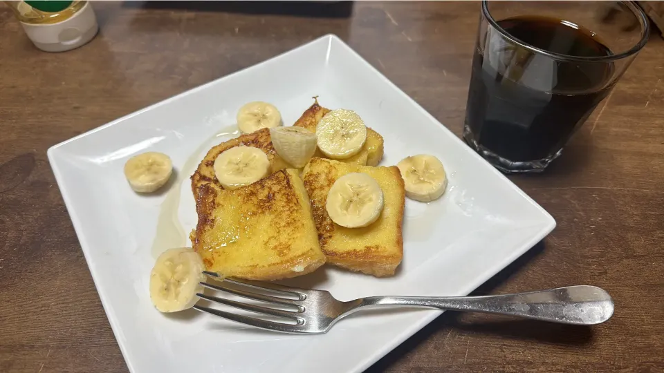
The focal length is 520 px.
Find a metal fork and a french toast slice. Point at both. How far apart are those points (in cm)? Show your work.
Metal fork: pixel (332, 309), depth: about 23.0 cm
French toast slice: pixel (258, 229), depth: about 24.6 cm
Gap in the image plane: about 4.9 cm
Depth gap = 24.6 - 23.0 = 1.6 cm
Distance = sqrt(gap in the image plane^2 + depth gap^2) = sqrt(4.9^2 + 1.6^2) = 5.2 cm
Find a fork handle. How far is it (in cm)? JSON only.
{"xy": [519, 304], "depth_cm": 22.2}
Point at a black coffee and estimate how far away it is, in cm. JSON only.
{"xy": [535, 88], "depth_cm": 25.6}
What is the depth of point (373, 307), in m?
0.230
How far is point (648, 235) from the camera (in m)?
0.272
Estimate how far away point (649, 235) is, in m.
0.272
